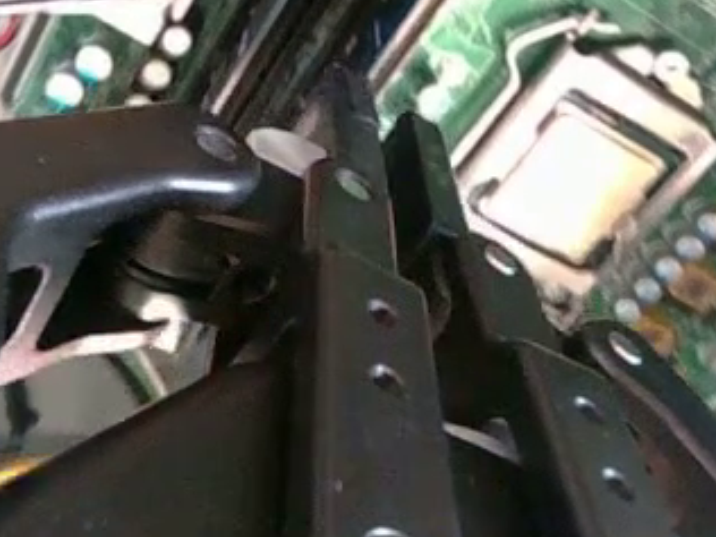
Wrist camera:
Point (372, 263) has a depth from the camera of 104 mm.
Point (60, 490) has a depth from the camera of 68 mm.
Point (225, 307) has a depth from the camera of 115 mm.
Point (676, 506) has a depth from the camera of 109 mm.
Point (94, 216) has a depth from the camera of 95 mm.
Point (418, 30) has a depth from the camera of 176 mm.
